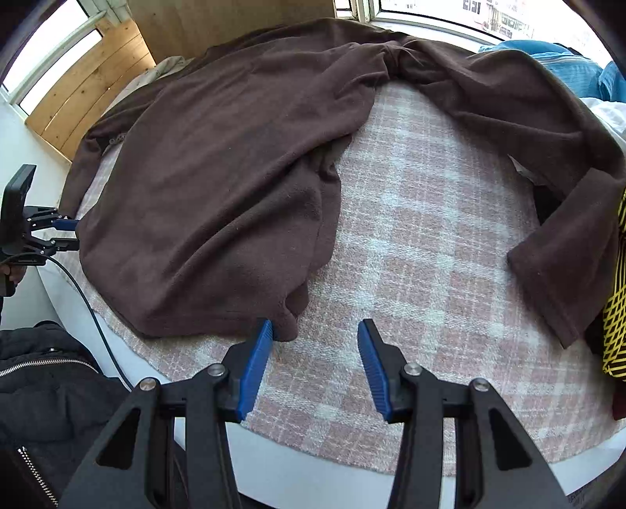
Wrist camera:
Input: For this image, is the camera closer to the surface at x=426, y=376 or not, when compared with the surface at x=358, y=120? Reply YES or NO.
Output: YES.
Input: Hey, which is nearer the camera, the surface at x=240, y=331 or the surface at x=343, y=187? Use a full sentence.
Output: Between the surface at x=240, y=331 and the surface at x=343, y=187, the one more in the foreground is the surface at x=240, y=331.
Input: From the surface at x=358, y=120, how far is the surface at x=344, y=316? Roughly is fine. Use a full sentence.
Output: Taking depth into account, the surface at x=358, y=120 and the surface at x=344, y=316 are 18 centimetres apart.
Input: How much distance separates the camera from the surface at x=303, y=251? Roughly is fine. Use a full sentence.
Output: The surface at x=303, y=251 sits 16 centimetres from the camera.
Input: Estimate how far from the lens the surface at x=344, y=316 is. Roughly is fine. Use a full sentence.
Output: Measured from the camera, the surface at x=344, y=316 is 16 centimetres away.
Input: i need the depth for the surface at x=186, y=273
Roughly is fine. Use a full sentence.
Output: The depth of the surface at x=186, y=273 is 16 centimetres.
